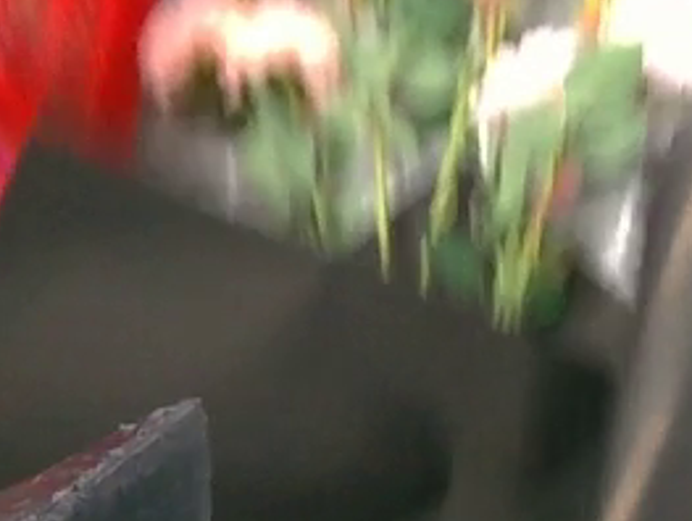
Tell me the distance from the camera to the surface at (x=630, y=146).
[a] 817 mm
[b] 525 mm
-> [b]
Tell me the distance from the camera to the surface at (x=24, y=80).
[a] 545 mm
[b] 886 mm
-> [a]
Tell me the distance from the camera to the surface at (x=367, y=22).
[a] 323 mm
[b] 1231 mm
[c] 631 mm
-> [c]
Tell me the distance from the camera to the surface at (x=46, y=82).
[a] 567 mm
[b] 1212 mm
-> [a]
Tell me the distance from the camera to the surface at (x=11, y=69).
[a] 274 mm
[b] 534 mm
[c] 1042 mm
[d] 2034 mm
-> [b]
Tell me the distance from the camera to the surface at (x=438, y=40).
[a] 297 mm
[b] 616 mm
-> [b]
